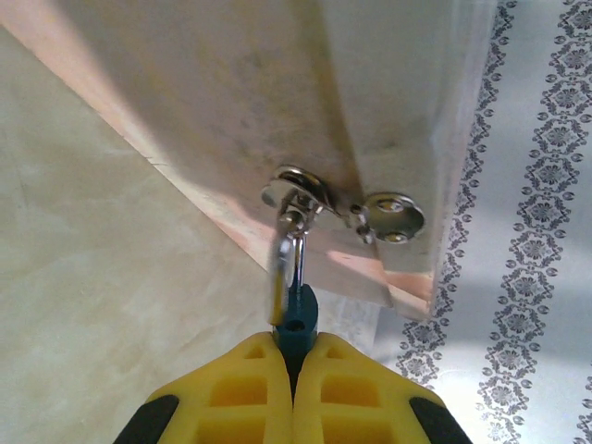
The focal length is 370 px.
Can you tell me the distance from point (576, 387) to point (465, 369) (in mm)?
148

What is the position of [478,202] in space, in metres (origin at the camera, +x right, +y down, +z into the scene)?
(0.313, -0.038, 0.599)

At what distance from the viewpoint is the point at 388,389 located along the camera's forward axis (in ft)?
0.217

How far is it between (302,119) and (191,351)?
0.120 metres

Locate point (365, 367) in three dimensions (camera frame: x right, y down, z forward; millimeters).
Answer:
(16, 29, 74)

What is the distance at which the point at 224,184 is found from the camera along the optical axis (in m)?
0.105

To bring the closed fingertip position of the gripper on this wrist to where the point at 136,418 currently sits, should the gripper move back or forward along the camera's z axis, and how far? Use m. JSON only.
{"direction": "back", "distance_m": 0.036}

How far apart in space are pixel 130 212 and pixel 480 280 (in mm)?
609

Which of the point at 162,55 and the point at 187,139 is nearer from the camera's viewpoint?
the point at 162,55

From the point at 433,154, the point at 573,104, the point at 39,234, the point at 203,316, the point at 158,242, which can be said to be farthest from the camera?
the point at 573,104

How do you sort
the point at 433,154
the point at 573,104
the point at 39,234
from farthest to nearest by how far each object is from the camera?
the point at 573,104
the point at 39,234
the point at 433,154

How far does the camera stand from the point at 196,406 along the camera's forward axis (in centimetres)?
6.1

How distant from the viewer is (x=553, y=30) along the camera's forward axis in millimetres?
565

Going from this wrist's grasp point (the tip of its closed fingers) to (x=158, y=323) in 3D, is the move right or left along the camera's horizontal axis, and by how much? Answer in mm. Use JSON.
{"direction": "left", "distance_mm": 48}

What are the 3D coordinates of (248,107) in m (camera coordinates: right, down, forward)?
(-0.008, -0.022, 0.068)

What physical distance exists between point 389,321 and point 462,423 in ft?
0.642

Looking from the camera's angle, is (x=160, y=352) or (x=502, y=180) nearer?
(x=160, y=352)

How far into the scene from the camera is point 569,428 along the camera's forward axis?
1.760 ft

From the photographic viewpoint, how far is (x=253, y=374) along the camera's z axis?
72 mm

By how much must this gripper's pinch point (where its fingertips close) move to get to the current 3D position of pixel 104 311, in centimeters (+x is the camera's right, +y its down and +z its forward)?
(-5.6, -0.9, 1.4)

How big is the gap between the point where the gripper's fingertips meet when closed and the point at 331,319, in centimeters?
25.1

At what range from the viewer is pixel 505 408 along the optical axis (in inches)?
22.39

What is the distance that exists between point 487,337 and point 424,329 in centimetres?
9.7

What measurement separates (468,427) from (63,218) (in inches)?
27.31

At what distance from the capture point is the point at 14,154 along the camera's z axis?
7.8cm

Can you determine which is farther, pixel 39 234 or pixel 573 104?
pixel 573 104

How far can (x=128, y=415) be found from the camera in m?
0.125
